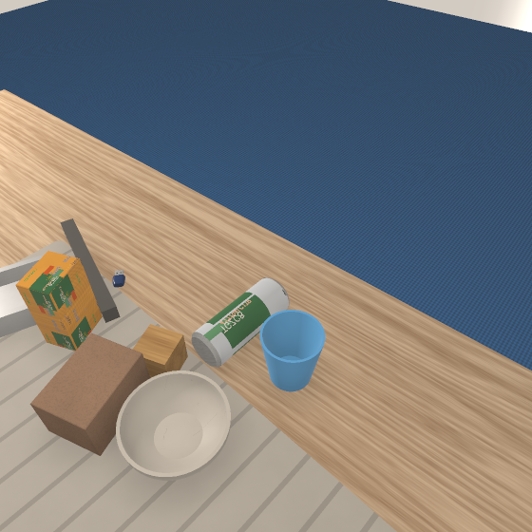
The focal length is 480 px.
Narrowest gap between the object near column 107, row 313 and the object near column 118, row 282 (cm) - 1 cm
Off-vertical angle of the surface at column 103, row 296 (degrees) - 90 deg
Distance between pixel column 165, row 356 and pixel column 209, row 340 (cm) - 5 cm
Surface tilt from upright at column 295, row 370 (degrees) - 8 deg
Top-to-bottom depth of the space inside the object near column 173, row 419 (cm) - 4 cm
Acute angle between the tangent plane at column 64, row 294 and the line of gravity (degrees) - 0 deg
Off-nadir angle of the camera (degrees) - 45 deg
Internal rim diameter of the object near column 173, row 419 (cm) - 11 cm
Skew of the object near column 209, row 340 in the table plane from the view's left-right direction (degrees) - 47 deg
